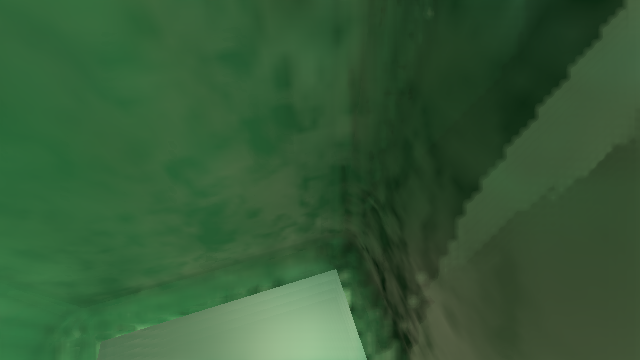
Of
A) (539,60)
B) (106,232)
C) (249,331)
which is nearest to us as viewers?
(539,60)

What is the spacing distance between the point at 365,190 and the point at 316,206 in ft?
0.162

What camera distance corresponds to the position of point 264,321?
24.8cm

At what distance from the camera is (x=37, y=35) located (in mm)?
87

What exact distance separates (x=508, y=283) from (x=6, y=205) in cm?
24.3

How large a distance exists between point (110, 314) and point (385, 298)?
0.271 m

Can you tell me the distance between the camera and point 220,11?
0.097 m

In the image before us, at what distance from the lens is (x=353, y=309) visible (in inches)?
9.95

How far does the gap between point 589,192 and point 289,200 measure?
0.172m

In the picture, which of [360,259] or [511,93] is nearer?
[511,93]

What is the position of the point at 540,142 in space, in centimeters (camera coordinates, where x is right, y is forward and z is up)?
(6.1, 6.8, 1.0)

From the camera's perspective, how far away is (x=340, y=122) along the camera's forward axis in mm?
156

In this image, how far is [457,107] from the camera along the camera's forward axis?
0.307 ft

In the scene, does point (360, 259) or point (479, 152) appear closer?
point (479, 152)

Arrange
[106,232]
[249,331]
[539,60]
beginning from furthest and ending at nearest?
[249,331]
[106,232]
[539,60]

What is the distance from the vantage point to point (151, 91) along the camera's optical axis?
0.366 ft

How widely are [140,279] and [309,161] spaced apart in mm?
200

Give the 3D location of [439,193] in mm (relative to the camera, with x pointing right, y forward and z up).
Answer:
(56, 116, -6)

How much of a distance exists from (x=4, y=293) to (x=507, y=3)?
335 millimetres

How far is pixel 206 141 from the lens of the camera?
0.458 ft

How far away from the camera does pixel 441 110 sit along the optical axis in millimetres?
102

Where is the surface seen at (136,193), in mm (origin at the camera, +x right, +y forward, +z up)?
(-114, 153, -8)
